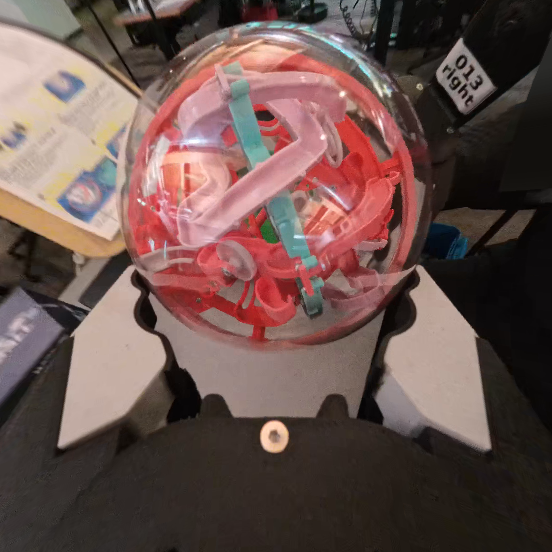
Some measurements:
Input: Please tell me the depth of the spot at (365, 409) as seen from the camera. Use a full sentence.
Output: The camera depth at the spot at (365, 409) is 37.1 centimeters.
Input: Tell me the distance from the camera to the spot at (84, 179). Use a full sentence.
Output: The range from the camera to the spot at (84, 179) is 39.4 centimeters.
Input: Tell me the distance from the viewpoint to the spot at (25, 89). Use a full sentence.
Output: The z-distance from the camera to the spot at (25, 89) is 37.5 centimeters.
